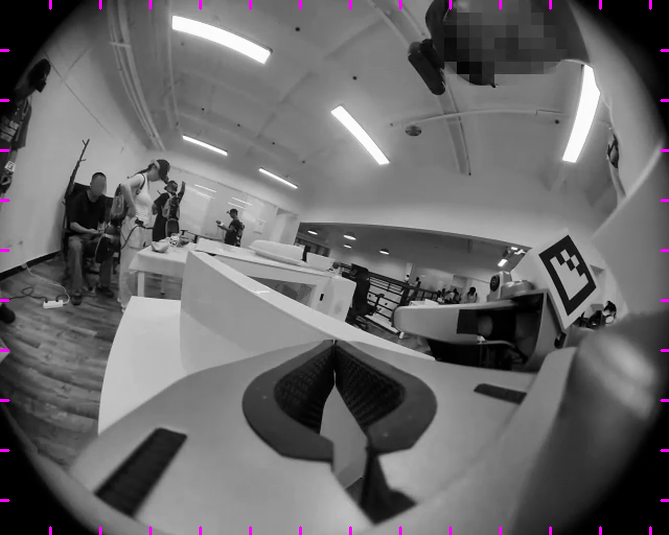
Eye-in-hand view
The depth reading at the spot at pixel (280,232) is 17 feet.
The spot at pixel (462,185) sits 8 feet from the camera.
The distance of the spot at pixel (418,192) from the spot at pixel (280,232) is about 14 feet.
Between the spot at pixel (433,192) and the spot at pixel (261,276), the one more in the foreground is the spot at pixel (261,276).
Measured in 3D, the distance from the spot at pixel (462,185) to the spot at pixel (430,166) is 3 feet.
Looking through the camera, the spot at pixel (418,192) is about 9 feet away.
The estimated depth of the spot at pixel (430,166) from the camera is 9 feet.
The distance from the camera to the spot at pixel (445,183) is 8 feet.
